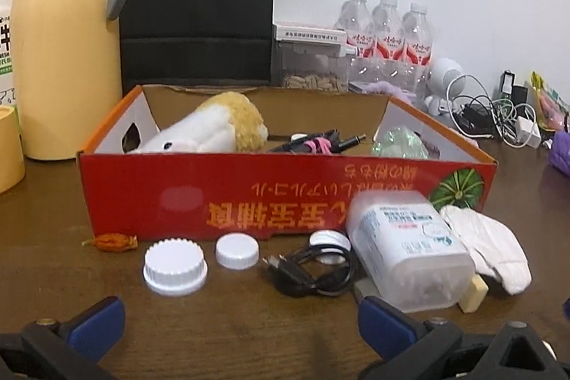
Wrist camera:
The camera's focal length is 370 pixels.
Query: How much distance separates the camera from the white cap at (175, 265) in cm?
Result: 21.8cm.
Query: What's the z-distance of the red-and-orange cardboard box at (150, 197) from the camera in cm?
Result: 24.3cm.
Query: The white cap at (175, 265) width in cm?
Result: 4.0cm.
